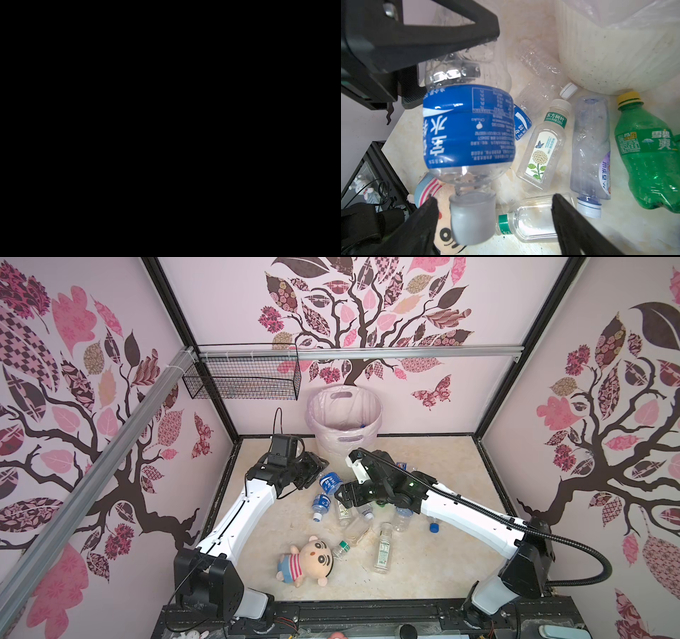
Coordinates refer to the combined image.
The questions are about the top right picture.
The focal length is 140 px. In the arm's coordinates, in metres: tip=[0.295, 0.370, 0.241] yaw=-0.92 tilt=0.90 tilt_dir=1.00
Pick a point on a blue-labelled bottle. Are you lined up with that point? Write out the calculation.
Blue-labelled bottle: at (468, 128)
Spot straight below the gripper: (537, 186)
Error right in the image ≈ 0.001 m
Error up in the image ≈ 0.038 m
Image right, in the arm's axes = (cos(yaw), sin(yaw)) = (cos(-0.92), sin(-0.92)) = (0.606, -0.796)
Image up, in the arm's axes = (-sin(yaw), cos(yaw)) = (0.796, 0.606)
Move = error right × image right + error up × image up = 0.001 × (0.606, -0.796) + 0.038 × (0.796, 0.606) = (0.031, 0.022) m
Goal = tip + move = (0.295, 0.370) + (0.031, 0.022) = (0.326, 0.392) m
Length of the move = √(0.031² + 0.022²) = 0.038 m
Lined up (within 0.02 m)? 0.038 ≥ 0.02, so no
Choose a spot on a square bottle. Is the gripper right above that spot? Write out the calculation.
Square bottle: at (543, 150)
Spot straight below the gripper: (537, 186)
Error right in the image ≈ 0.024 m
Error up in the image ≈ 0.056 m
Image right, in the arm's axes = (cos(yaw), sin(yaw)) = (cos(-0.92), sin(-0.92)) = (0.606, -0.796)
Image up, in the arm's axes = (-sin(yaw), cos(yaw)) = (0.796, 0.606)
Move = error right × image right + error up × image up = 0.024 × (0.606, -0.796) + 0.056 × (0.796, 0.606) = (0.059, 0.015) m
Goal = tip + move = (0.295, 0.370) + (0.059, 0.015) = (0.354, 0.385) m
Length of the move = √(0.059² + 0.015²) = 0.061 m
Lined up (within 0.02 m)? 0.061 ≥ 0.02, so no
